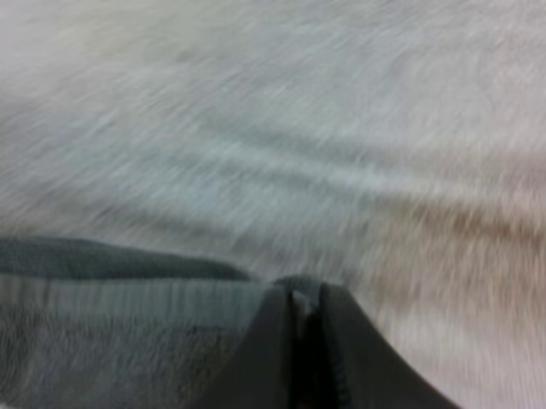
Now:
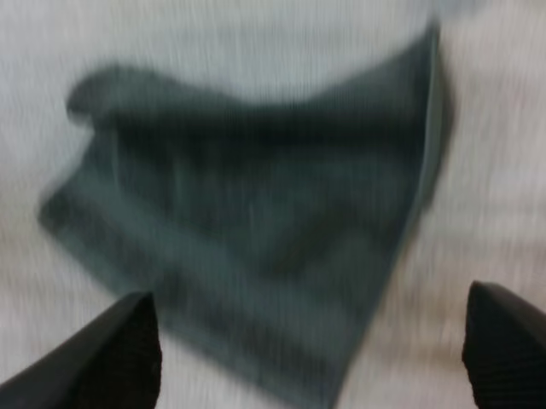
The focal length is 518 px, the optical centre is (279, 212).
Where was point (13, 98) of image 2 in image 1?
out of view
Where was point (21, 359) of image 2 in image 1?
out of view
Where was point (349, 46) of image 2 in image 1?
out of view
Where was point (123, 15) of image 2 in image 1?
out of view
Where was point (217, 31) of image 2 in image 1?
out of view
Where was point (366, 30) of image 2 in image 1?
out of view
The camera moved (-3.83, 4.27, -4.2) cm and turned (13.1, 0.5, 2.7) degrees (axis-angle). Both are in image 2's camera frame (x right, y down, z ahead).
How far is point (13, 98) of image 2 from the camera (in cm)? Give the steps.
In image 1: out of view, so can't triangulate
Depth ≈ 46.2 cm
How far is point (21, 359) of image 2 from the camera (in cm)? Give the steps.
In image 1: out of view, so can't triangulate
Depth ≈ 38.5 cm
